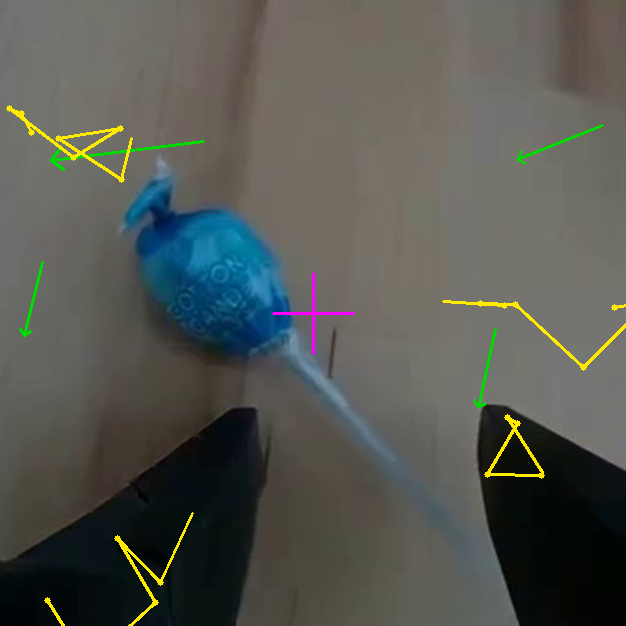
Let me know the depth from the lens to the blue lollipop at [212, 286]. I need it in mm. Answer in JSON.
{"value_mm": 95}
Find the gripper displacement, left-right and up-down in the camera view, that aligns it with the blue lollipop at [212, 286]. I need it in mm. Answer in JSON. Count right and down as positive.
{"right_mm": -23, "down_mm": -28}
